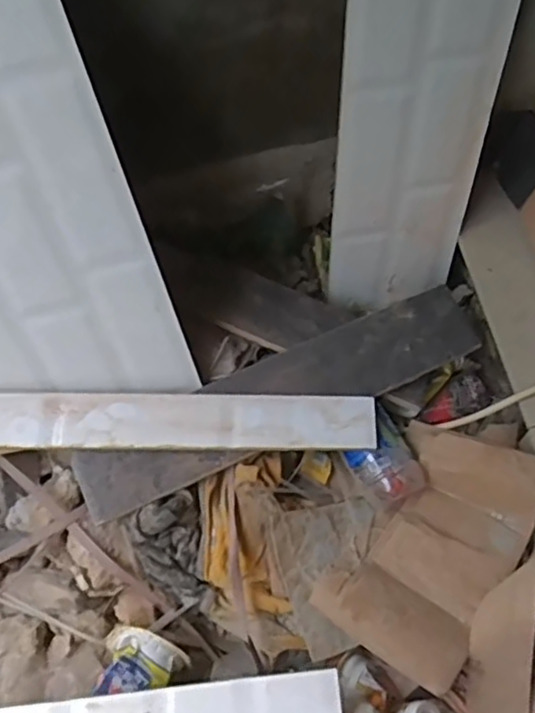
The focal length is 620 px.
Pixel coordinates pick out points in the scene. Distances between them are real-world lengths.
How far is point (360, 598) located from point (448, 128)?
400 millimetres

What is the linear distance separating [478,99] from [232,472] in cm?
38.5

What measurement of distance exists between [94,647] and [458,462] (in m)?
0.356

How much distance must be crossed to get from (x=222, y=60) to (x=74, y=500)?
15.64 inches

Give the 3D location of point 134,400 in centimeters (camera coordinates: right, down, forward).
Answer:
(-11.7, 3.9, 56.6)

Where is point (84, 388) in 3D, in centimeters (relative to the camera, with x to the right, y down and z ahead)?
(-16.1, 2.8, 56.6)

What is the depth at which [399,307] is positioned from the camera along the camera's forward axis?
60.8cm

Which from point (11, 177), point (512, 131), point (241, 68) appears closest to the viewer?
point (11, 177)

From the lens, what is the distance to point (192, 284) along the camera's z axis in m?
0.610

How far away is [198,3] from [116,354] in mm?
284

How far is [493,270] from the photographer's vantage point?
24.20 inches

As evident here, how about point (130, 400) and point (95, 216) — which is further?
point (130, 400)

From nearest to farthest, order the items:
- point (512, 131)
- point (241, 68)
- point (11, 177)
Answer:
point (11, 177) < point (241, 68) < point (512, 131)

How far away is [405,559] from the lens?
0.541 metres

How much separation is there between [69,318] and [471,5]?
1.292 feet

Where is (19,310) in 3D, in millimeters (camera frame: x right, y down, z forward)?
(-200, -38, 522)

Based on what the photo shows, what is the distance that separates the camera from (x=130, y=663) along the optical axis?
514mm

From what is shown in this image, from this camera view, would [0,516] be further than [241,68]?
Yes

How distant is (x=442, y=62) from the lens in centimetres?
47.1

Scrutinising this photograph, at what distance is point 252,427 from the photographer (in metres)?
0.564

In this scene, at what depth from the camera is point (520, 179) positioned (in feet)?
1.934

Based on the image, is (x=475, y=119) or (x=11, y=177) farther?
(x=475, y=119)

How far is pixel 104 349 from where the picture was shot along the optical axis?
1.794ft
